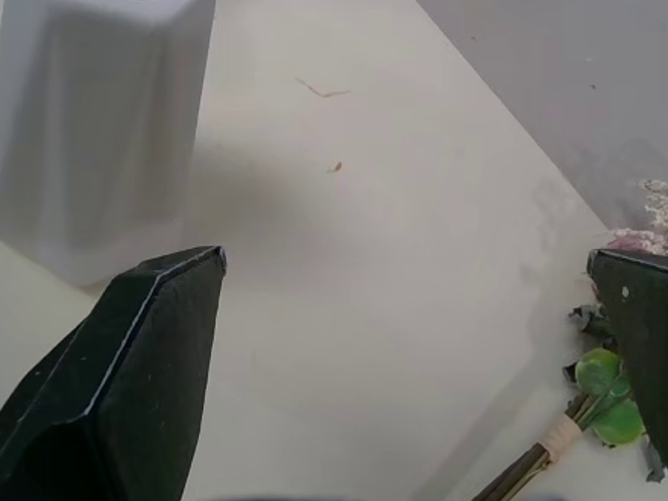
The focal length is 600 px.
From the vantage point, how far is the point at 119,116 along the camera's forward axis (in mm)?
163

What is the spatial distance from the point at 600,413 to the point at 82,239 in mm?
248

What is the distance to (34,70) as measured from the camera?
0.496ft

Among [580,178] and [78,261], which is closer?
[78,261]

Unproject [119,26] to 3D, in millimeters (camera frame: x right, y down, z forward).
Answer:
(-49, -51, 136)

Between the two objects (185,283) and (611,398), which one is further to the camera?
(611,398)

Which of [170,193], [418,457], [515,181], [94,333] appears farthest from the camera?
[515,181]

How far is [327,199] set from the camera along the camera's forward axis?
1.027ft

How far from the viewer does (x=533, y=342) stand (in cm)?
34.0

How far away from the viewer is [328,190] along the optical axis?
12.42 inches

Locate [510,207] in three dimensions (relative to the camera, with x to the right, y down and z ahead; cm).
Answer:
(11.1, -2.7, 37.2)

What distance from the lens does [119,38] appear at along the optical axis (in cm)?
13.9

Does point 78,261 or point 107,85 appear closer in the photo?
point 107,85

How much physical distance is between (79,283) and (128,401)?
198mm

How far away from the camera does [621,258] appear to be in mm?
96

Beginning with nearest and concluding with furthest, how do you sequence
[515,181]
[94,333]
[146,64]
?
1. [94,333]
2. [146,64]
3. [515,181]

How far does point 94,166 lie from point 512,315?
242mm

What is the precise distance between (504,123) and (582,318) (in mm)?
136

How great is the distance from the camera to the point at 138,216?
0.709ft

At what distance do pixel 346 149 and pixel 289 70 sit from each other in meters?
0.06

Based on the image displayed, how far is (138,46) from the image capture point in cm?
14.2

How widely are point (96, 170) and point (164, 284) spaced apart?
12.1 cm

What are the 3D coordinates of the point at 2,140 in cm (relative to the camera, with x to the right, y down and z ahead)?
(-10.1, -3.4, 18.5)
